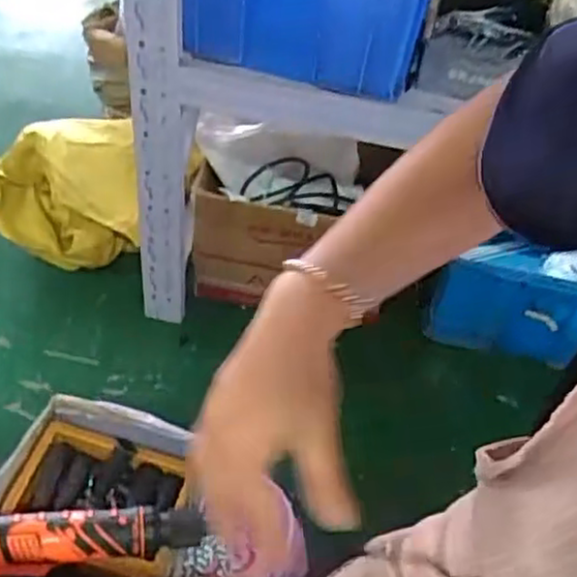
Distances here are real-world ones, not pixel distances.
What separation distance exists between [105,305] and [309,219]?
505mm

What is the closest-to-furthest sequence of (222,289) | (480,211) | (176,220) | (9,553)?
(480,211) → (9,553) → (176,220) → (222,289)

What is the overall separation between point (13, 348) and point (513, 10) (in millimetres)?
1104

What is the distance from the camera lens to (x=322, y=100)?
1.044 meters

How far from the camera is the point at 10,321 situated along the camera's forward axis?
4.937 feet

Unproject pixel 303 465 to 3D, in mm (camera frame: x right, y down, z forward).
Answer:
(8, 100, 403)

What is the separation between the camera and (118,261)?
1539 millimetres

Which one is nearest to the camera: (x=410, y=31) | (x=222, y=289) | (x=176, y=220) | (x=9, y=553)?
(x=9, y=553)

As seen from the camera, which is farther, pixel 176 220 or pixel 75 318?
pixel 75 318

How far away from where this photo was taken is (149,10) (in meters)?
1.004

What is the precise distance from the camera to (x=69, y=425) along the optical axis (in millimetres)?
672

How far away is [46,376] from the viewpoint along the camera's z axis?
137.5 cm

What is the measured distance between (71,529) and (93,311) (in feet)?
3.298

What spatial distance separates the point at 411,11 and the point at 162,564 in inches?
29.27

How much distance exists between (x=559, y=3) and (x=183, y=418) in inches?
39.38

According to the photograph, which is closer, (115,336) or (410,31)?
(410,31)

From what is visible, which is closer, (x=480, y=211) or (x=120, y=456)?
(x=480, y=211)

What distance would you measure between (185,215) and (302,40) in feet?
1.352

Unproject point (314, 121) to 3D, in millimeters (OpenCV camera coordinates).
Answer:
(37, -249, 1071)

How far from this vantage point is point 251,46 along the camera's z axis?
1.035 metres

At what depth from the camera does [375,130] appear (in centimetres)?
107.0

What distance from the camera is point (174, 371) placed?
1.470 meters

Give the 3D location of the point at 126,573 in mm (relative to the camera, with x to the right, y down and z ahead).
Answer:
(-136, 238, 587)
